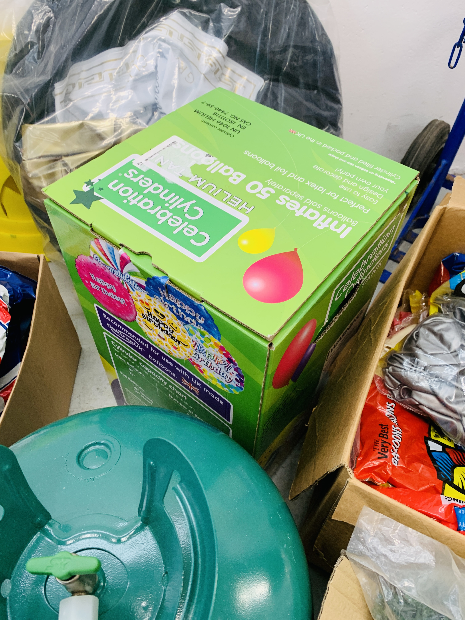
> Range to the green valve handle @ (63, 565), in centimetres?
42.0
